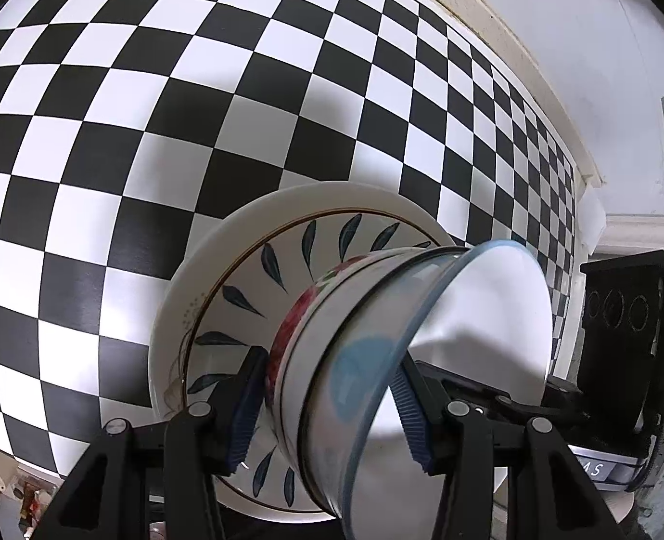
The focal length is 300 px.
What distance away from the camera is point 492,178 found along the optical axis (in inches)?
10.34

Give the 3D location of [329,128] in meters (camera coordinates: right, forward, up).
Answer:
(-0.001, 0.173, 0.090)

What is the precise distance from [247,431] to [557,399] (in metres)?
0.18

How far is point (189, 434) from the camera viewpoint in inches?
2.41

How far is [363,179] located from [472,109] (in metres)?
0.18

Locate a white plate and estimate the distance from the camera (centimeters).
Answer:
(238, 295), 11.6 centimeters

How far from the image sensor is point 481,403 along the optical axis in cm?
10.9

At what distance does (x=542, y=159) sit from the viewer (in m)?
0.34

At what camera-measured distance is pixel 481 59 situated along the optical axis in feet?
0.86

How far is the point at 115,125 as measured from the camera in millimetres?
112

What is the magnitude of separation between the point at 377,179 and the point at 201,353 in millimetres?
152

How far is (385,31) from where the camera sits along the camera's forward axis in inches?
7.51

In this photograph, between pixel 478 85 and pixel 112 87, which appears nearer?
pixel 112 87

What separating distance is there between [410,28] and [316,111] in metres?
0.16

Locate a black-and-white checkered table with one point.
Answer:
(133, 131)

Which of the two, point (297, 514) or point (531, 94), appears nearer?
point (297, 514)

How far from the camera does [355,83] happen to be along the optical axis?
18.0 cm

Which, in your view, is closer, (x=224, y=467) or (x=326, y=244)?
(x=224, y=467)

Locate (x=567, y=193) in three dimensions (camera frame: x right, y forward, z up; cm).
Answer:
(43.2, 40.0, 14.0)
